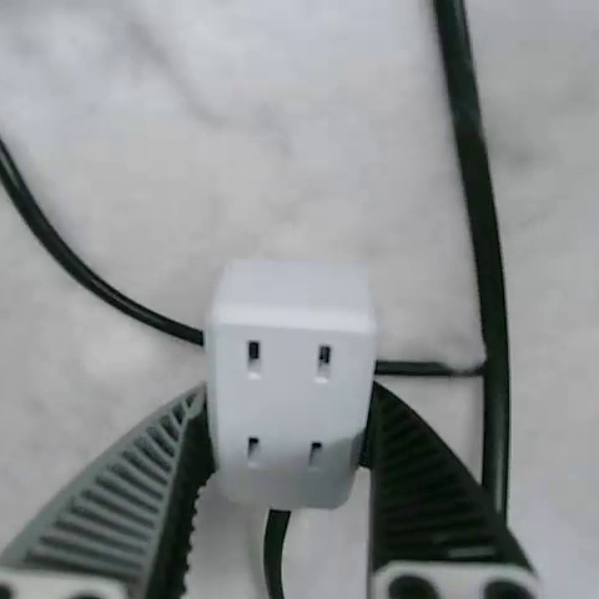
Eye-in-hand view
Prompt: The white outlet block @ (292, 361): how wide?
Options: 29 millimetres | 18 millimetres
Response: 29 millimetres

